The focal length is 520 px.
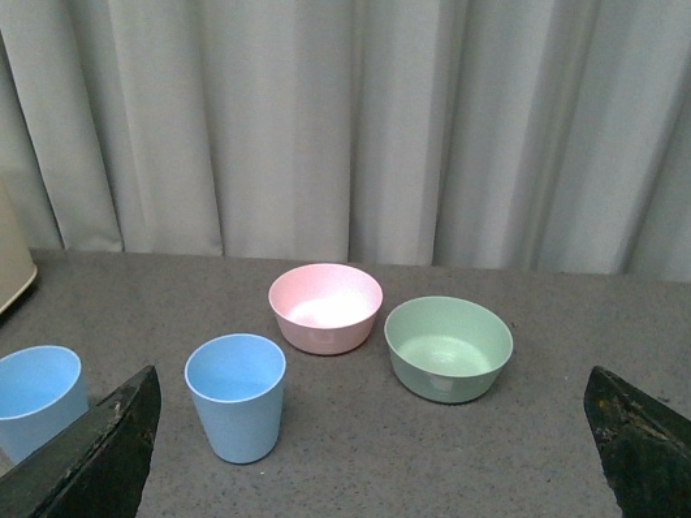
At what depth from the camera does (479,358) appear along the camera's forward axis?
519 mm

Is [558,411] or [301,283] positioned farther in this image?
[301,283]

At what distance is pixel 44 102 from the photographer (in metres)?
0.574

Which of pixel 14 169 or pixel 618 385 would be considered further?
pixel 14 169

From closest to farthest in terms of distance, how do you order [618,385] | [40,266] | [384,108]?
1. [618,385]
2. [384,108]
3. [40,266]

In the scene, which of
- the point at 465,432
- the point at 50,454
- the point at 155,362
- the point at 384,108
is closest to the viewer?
the point at 50,454

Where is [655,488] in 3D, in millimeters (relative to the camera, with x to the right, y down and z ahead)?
(49, 36, 83)

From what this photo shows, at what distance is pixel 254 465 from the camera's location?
41.1cm

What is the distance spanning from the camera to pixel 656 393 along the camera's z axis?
498 mm

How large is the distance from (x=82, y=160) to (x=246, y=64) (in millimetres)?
239

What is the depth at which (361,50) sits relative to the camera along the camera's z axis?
0.595m

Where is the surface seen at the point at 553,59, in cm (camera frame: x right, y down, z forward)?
(22.7, -21.8, 57.6)

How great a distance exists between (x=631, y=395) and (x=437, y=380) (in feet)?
1.218

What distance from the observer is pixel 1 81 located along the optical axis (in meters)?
0.582

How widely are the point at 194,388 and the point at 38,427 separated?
0.114m

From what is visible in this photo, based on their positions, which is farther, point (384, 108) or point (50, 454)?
point (384, 108)

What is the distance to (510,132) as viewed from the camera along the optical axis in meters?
0.625

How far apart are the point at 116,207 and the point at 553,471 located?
1.954 ft

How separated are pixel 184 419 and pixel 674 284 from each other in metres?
0.614

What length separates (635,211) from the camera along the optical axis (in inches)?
26.01

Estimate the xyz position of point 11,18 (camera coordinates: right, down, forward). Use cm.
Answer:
(-35.0, -25.2, 52.3)

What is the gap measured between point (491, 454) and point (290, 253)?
1.228 feet

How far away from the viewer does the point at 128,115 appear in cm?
58.7
